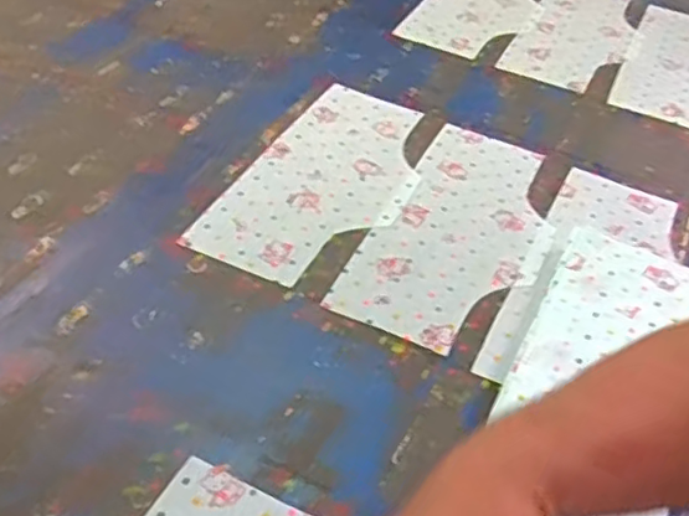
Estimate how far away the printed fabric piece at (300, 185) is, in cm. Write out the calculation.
Opposite edges: (404, 107), (241, 270)
Real size ≈ 24.8 cm
Size in pixels = √((404 - 241)² + (270 - 107)²) = 231 px
Focal length ≈ 740 px
Distance = focal length × real size / size in pixels = 740 × 24.8 / 231 = 79.4 cm
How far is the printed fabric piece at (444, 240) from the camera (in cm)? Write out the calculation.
Opposite edges: (519, 147), (389, 333)
Real size ≈ 23.3 cm
Size in pixels = √((519 - 389)² + (333 - 147)²) = 227 px
Distance = focal length × real size / size in pixels = 740 × 23.3 / 227 = 76.0 cm
